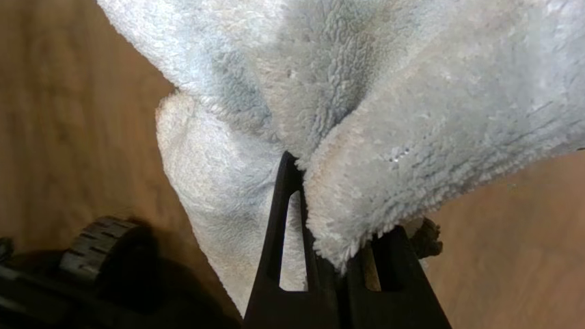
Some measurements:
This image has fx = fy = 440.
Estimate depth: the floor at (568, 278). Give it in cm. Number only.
44.4

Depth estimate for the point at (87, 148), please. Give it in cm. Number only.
61.7

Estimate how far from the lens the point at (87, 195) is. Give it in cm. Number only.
64.4

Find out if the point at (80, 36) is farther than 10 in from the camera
Yes

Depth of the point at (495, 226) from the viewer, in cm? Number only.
45.4

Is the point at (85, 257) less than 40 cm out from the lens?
No

